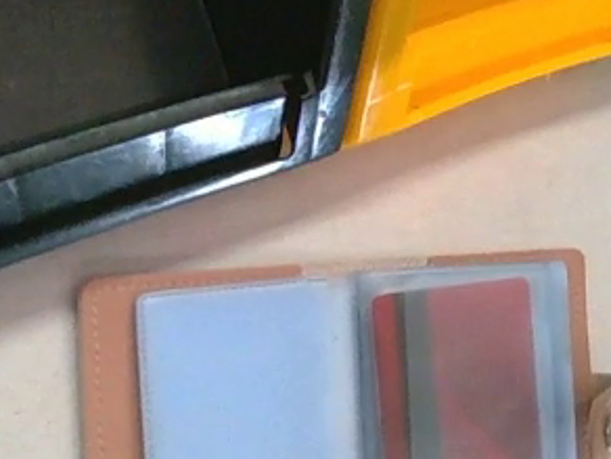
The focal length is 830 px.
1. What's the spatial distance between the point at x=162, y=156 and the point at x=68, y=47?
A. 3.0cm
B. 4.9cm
B.
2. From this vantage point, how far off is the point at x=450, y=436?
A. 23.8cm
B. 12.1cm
A.
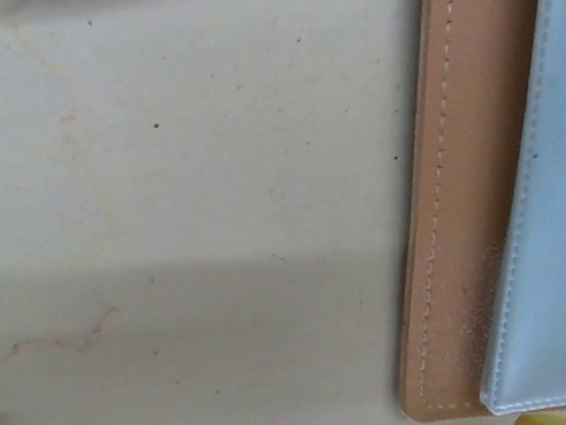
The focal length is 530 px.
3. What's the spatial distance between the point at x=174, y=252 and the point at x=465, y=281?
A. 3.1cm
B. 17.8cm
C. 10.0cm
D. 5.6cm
D.
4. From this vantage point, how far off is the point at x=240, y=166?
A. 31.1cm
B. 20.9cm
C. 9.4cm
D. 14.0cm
C.
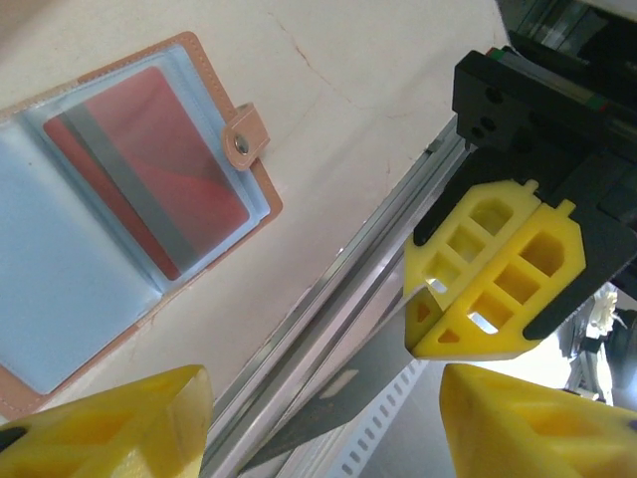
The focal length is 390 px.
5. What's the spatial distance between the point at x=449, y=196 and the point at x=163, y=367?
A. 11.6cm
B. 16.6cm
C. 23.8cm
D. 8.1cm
B.
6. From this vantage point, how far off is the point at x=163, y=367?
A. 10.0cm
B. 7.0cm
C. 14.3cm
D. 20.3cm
D.
